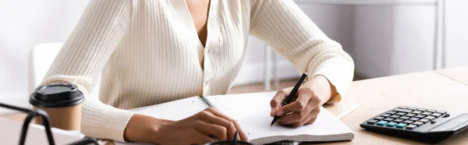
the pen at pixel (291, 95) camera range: 2.0 m
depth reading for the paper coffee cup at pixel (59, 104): 1.5 m
